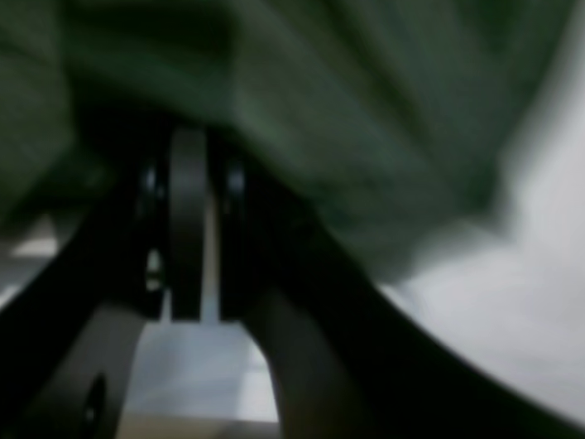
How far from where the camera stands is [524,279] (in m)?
0.21

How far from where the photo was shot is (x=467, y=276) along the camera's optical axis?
0.654 ft

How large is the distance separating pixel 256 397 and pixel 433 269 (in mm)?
94

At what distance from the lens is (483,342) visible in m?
0.22

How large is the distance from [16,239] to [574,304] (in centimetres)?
22.8

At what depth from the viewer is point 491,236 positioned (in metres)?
0.19

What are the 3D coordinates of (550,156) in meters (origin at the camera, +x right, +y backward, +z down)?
(0.086, -0.174, -0.022)

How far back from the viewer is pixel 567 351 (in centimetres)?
24.0

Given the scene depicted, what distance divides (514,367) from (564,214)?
8.2 cm

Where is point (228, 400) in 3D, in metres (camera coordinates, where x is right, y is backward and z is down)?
(-0.029, -0.205, 0.080)

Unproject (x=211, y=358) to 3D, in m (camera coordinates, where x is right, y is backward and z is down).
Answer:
(-0.034, -0.189, 0.057)

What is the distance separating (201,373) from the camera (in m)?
0.19

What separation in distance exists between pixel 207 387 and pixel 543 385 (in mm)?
163

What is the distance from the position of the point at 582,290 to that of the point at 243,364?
0.482 ft

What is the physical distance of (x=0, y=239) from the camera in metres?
0.13

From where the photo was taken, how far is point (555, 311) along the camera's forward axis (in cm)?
22.4

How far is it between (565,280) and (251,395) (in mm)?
140

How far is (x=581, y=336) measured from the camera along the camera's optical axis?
0.24m
